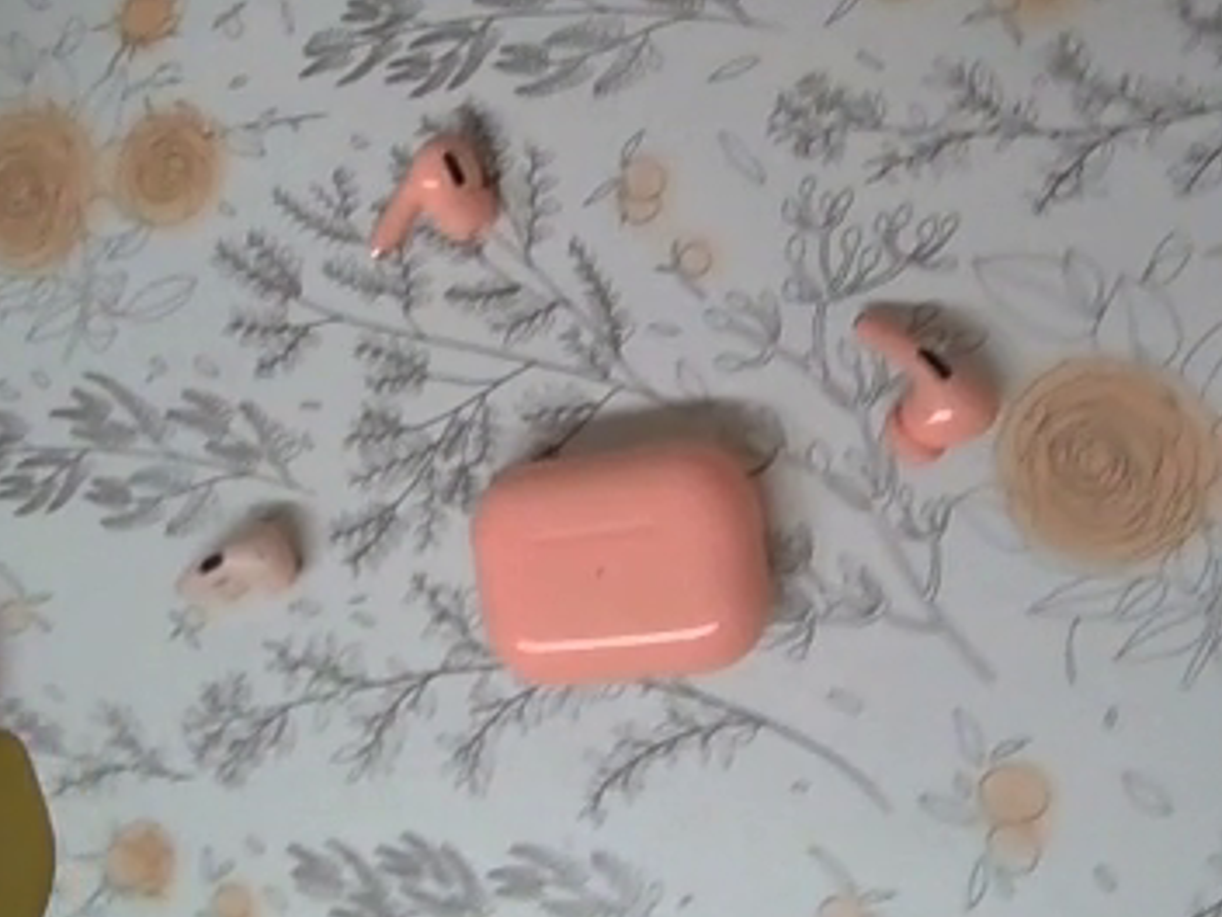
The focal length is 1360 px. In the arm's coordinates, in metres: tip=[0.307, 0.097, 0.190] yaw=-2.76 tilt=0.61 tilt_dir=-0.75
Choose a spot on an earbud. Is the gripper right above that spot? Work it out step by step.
Earbud: at (949, 408)
Spot straight below the gripper: (970, 546)
Error right in the picture ≈ -0.001 m
Error up in the picture ≈ 0.026 m
Picture right, in the arm's axes = (cos(yaw), sin(yaw)) = (cos(-2.76), sin(-2.76)) = (-0.928, -0.372)
Picture up, in the arm's axes = (-sin(yaw), cos(yaw)) = (0.372, -0.928)
Move = error right × picture right + error up × picture up = -0.001 × (-0.928, -0.372) + 0.026 × (0.372, -0.928) = (0.011, -0.024) m
Goal = tip + move = (0.307, 0.097) + (0.011, -0.024) = (0.318, 0.073) m
Length of the move = √(0.011² + (-0.024)²) = 0.026 m
Lined up (within 0.02 m)? 0.026 ≥ 0.02, so no
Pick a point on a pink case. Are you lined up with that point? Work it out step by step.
Pink case: at (616, 560)
Spot straight below the gripper: (970, 546)
Error right in the picture ≈ -0.065 m
Error up in the picture ≈ -0.002 m
Picture right, in the arm's axes = (cos(yaw), sin(yaw)) = (cos(-2.76), sin(-2.76)) = (-0.928, -0.372)
Picture up, in the arm's axes = (-sin(yaw), cos(yaw)) = (0.372, -0.928)
Move = error right × picture right + error up × picture up = -0.065 × (-0.928, -0.372) + (-0.002) × (0.372, -0.928) = (0.060, 0.026) m
Goal = tip + move = (0.307, 0.097) + (0.060, 0.026) = (0.367, 0.123) m
Length of the move = √(0.060² + 0.026²) = 0.065 m
Lined up (within 0.02 m)? 0.065 ≥ 0.02, so no
